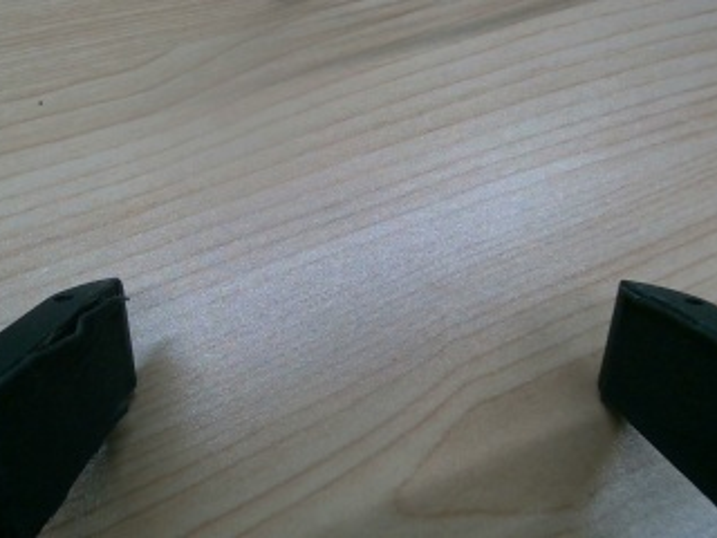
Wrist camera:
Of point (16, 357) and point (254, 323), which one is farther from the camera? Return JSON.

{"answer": "point (254, 323)"}

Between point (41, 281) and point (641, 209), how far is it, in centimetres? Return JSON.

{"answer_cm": 14.1}

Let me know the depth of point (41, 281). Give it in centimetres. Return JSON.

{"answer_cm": 10.2}

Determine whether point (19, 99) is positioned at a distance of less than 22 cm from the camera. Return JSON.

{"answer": true}

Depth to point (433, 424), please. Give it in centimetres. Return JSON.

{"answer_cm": 9.6}

